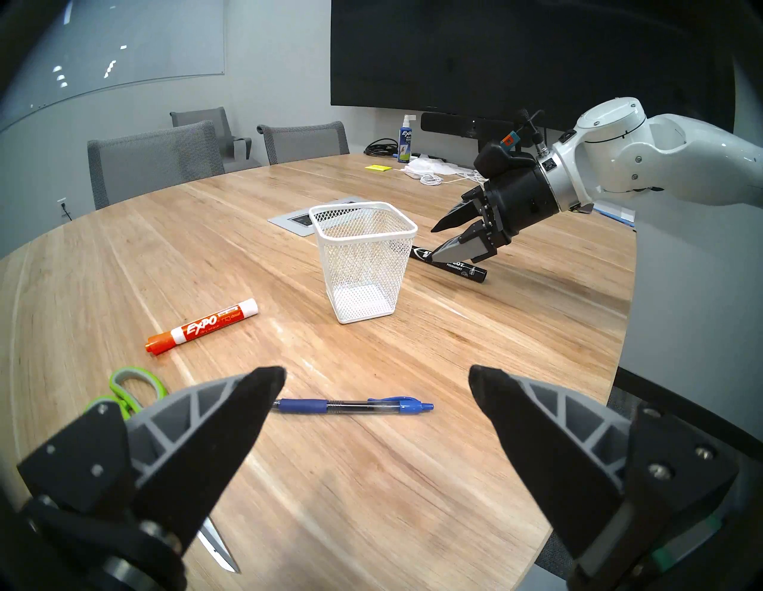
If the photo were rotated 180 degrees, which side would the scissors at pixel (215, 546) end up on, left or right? Right.
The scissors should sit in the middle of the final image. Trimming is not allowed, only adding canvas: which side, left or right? Left.
